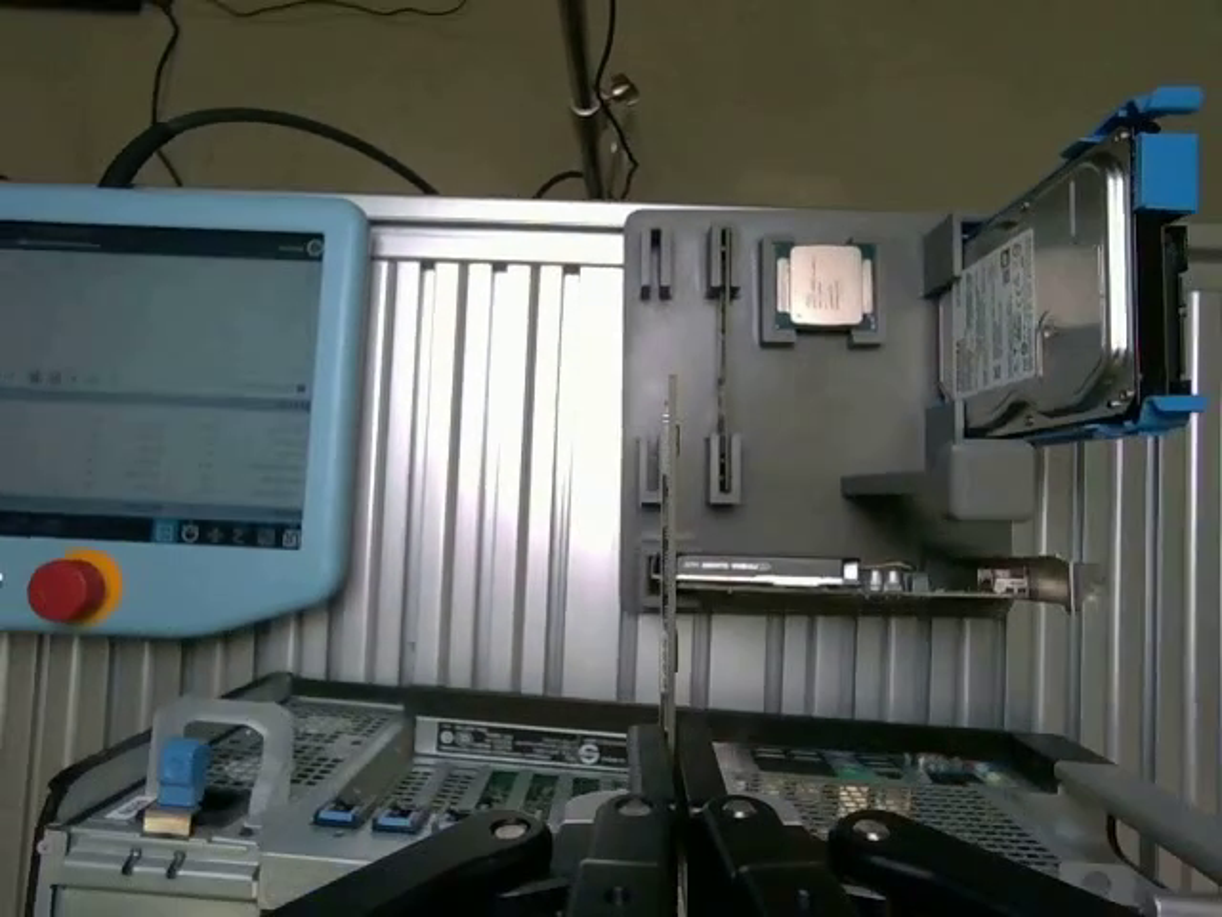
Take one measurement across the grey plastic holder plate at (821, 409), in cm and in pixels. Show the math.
Real size ≈ 15.9 cm
Opposite edges: (625, 408), (923, 411)
Size in pixels = √((923 - 625)² + (411 - 408)²) = 298 px
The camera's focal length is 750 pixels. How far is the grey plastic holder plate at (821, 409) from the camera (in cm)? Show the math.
Distance from the camera = focal length × real size / size in pixels = 750 × 15.9 / 298 = 40.0 cm
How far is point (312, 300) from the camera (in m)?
0.386
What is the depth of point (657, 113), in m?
1.275
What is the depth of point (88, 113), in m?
1.305
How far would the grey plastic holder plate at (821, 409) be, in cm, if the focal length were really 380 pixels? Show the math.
Distance from the camera = focal length × real size / size in pixels = 380 × 15.9 / 298 = 20.3 cm
